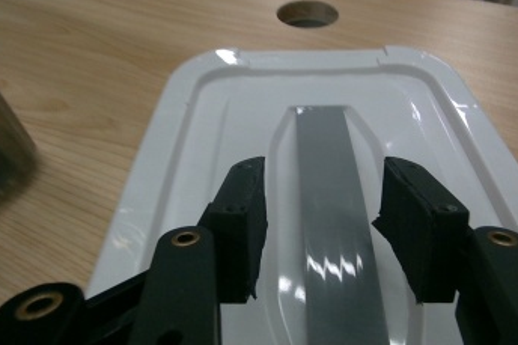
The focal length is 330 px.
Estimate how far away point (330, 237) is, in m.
0.123
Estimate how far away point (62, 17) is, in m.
0.252
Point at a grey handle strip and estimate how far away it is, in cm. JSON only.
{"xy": [345, 311], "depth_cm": 10.7}
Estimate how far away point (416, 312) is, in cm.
11.2
